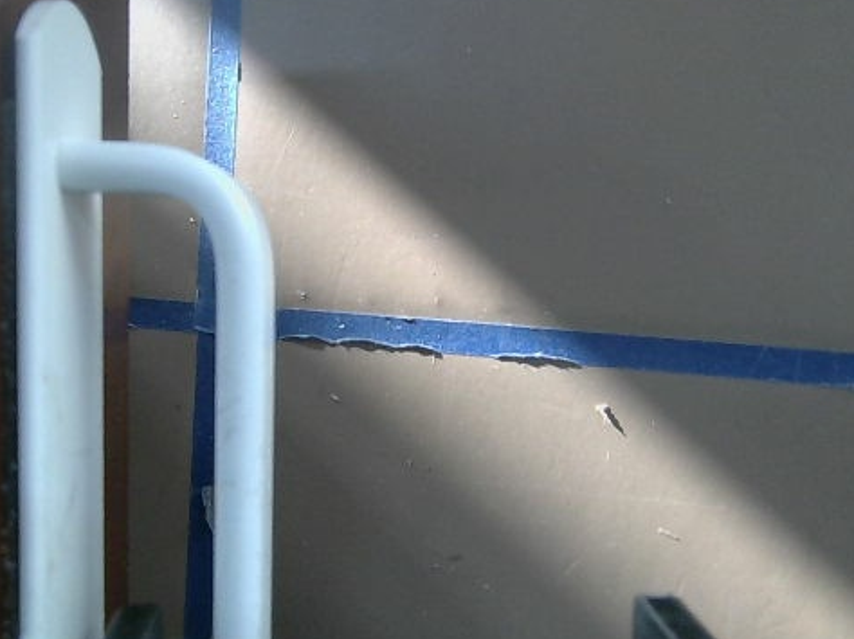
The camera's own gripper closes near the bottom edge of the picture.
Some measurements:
the handle at (240, 429) left-right relation to gripper: Left
Camera frame vertical offset sign from the tool axis for the handle at (240, 429): Up
